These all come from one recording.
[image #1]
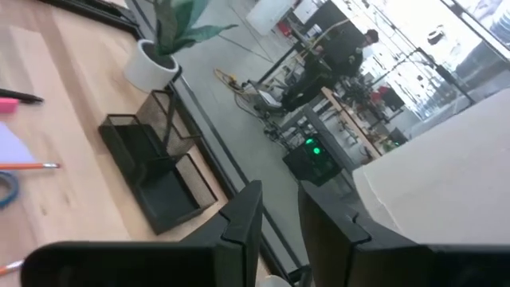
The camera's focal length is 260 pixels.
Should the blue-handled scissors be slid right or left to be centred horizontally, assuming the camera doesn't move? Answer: right
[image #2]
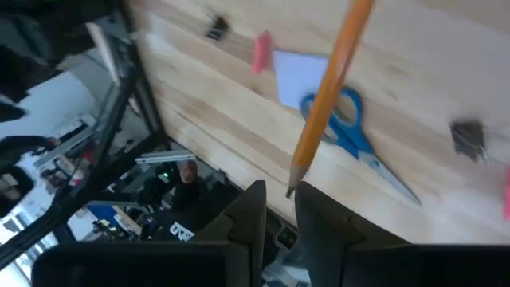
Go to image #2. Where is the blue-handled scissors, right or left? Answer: right
